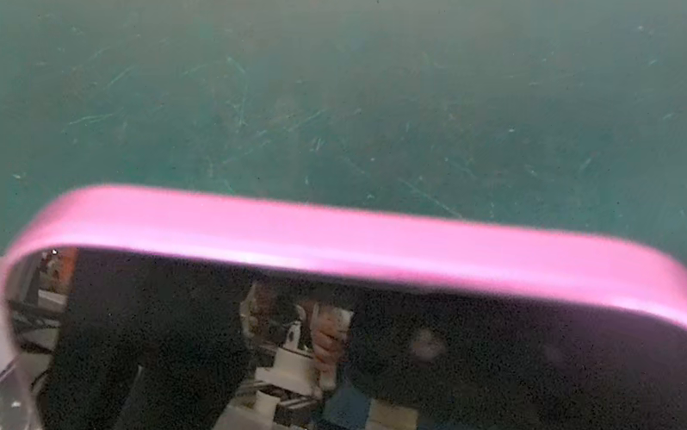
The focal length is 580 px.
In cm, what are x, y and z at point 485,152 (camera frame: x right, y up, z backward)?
(4.9, 2.1, -20.0)

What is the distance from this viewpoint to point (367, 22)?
199mm

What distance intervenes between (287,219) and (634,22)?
7.60 inches

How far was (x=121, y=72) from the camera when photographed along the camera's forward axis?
196 millimetres

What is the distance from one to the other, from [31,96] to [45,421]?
0.159m

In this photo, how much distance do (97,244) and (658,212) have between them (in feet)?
0.639

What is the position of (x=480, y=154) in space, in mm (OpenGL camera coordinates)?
(47, 21, -200)

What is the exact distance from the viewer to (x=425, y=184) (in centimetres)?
19.9

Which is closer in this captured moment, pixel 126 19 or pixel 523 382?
pixel 523 382

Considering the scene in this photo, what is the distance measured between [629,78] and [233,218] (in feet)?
0.618

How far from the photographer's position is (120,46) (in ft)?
0.644

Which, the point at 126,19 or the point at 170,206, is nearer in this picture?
the point at 170,206

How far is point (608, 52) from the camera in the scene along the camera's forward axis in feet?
0.663

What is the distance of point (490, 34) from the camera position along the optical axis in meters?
0.201

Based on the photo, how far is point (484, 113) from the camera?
0.657 ft

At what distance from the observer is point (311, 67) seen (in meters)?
0.199

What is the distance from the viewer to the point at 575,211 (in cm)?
20.1

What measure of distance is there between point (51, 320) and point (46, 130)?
0.512 feet

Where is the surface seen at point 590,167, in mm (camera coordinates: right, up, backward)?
(84, 17, -201)
